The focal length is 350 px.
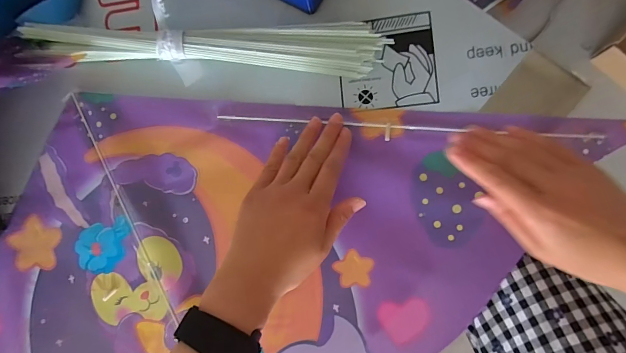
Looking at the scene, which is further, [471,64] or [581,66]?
[581,66]

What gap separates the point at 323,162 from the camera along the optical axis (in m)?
0.315

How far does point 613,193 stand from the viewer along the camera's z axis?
252 millimetres

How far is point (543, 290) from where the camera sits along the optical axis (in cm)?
31.1

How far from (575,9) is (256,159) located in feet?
2.663

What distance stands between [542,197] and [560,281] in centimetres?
11.0

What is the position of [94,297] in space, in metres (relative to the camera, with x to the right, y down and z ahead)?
(-0.233, 0.128, 0.371)

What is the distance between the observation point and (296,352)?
0.343 meters

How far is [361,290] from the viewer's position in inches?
13.20

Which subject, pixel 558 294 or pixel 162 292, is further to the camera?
pixel 162 292

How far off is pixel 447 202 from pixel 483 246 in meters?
0.053

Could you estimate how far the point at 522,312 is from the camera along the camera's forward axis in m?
0.315

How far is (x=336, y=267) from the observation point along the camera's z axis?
340 millimetres

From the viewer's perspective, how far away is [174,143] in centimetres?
36.8

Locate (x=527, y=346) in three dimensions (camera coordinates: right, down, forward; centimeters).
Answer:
(19.0, 15.1, 30.9)

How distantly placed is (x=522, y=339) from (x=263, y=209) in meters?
0.259

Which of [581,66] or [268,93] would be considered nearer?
[268,93]

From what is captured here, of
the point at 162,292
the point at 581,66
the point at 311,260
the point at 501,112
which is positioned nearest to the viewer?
the point at 311,260

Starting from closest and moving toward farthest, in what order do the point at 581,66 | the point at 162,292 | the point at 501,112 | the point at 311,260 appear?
the point at 311,260 < the point at 501,112 < the point at 162,292 < the point at 581,66

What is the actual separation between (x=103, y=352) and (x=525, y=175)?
1.440 feet

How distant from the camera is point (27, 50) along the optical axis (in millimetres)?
374

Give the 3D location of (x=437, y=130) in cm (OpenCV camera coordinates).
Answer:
(11.7, -4.3, 33.0)

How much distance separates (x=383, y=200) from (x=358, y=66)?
0.432ft
